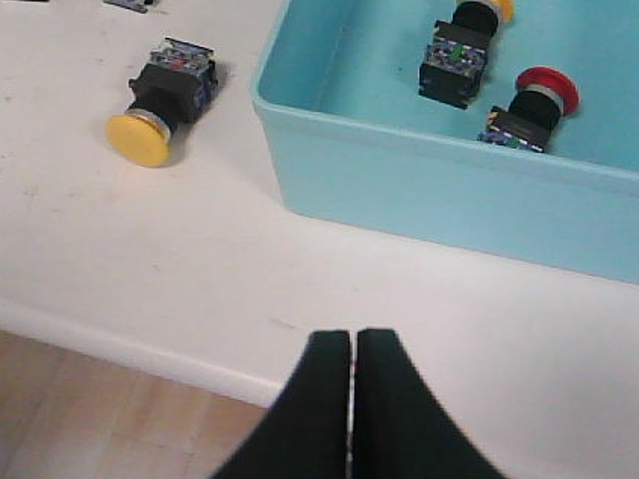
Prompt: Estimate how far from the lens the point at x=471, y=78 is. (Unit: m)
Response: 0.436

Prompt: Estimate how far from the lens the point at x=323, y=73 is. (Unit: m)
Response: 0.466

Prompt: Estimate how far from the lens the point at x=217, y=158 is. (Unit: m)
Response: 0.445

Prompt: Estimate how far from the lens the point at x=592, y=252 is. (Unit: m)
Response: 0.381

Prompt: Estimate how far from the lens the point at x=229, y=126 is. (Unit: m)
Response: 0.456

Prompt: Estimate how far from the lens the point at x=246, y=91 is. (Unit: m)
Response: 0.471

